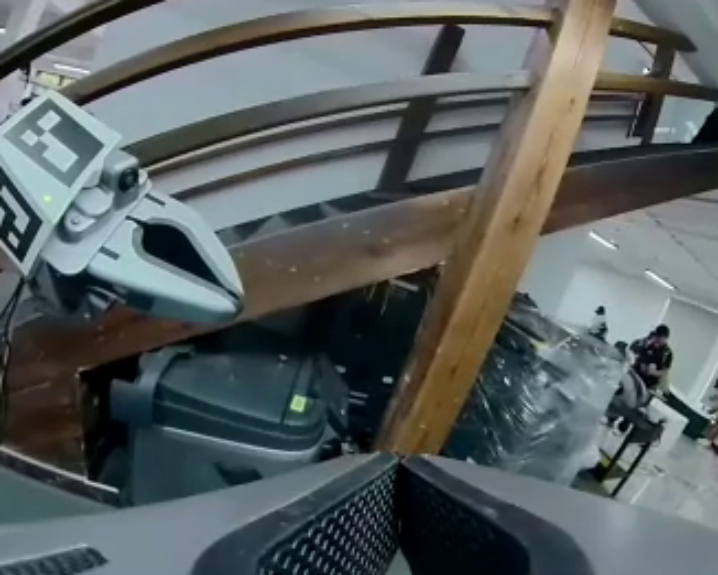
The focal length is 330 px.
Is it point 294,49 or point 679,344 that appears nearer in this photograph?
point 294,49

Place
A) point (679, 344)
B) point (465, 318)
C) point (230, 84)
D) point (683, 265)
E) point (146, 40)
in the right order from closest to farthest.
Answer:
point (465, 318) → point (146, 40) → point (230, 84) → point (683, 265) → point (679, 344)

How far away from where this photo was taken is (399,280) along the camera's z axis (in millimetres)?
1371

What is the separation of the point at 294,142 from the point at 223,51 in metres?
1.400

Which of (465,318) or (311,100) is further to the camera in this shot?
(465,318)

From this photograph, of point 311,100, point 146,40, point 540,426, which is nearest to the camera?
point 311,100

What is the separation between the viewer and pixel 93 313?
234mm

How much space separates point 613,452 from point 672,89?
2.915 m

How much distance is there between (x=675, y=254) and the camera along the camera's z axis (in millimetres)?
3490

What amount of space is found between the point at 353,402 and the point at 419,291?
0.613 m

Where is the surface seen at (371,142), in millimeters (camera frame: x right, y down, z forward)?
(64, -940, 2048)

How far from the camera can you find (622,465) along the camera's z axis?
217.3cm

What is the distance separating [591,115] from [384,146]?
1.844m

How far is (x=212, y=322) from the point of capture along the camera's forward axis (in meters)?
0.238

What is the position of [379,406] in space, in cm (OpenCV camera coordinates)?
(9.4, 57.4, 154.7)

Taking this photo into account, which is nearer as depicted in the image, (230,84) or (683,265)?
(230,84)

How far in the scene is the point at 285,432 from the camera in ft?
2.609

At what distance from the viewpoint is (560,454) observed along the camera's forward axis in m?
1.210

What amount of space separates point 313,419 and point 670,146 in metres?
1.751

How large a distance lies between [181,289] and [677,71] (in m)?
3.995

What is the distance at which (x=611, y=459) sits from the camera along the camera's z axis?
2.068m

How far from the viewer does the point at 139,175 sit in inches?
8.77

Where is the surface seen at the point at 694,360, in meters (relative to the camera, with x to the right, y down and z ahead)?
(5.411, 1.202, 3.752)
